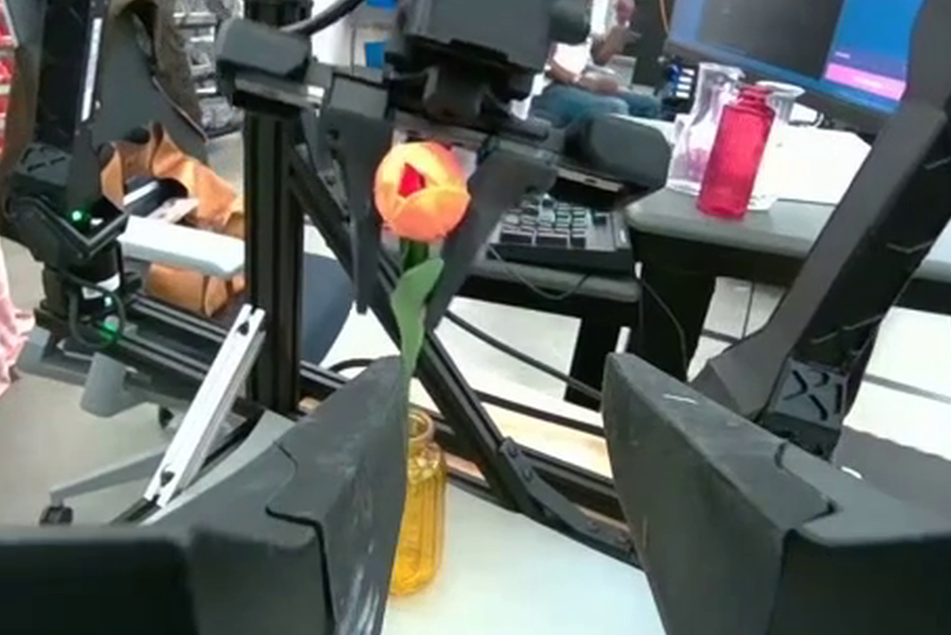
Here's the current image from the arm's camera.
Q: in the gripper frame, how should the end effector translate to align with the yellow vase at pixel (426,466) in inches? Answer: 0.8 inches to the left and 7.8 inches down
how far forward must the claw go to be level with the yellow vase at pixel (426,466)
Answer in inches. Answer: 9.7 inches
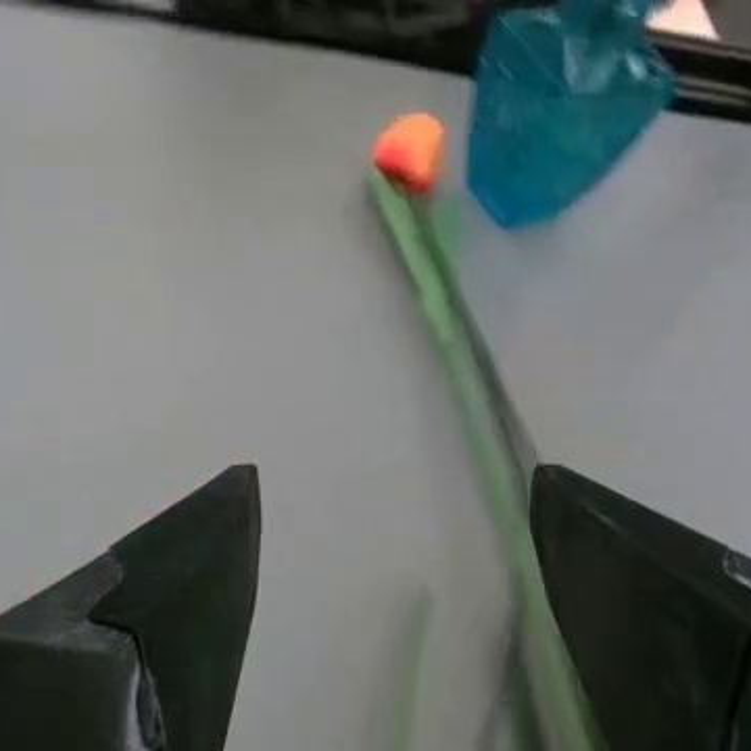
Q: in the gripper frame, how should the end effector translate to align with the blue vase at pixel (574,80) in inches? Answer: 3.7 inches to the right and 3.1 inches up
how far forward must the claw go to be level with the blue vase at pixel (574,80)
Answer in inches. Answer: 8.8 inches
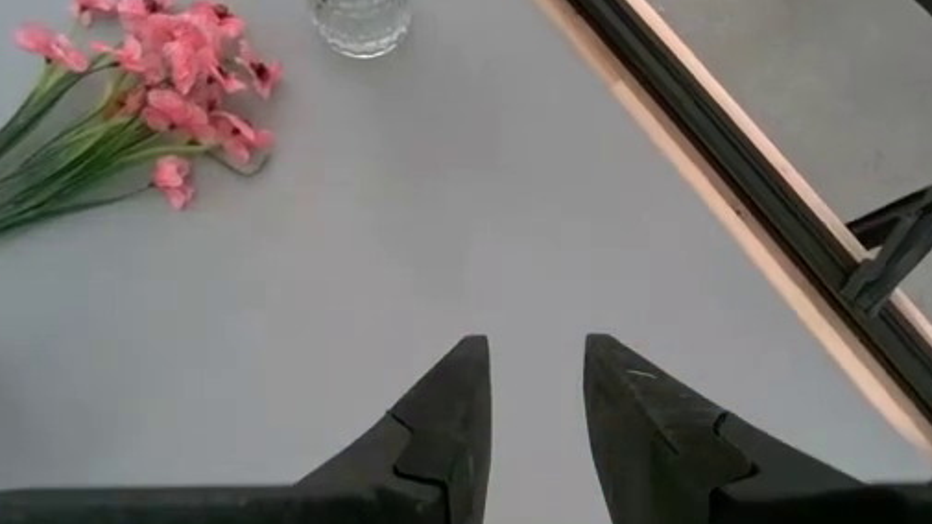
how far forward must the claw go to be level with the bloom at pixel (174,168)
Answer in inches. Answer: 9.1 inches
